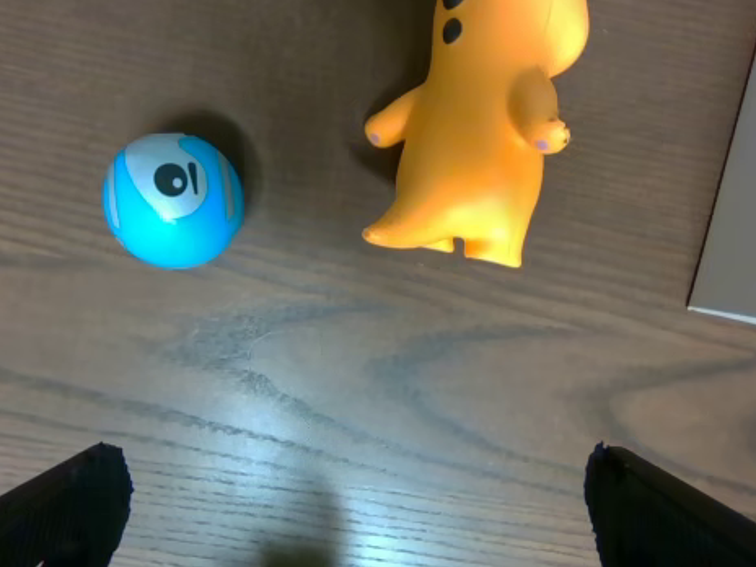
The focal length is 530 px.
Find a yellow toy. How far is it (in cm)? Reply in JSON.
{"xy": [476, 123], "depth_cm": 20.9}
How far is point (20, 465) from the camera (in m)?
0.271
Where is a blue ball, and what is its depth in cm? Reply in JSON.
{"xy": [173, 191], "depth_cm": 20.7}
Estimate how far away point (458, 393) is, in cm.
28.0
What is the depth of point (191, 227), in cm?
21.3
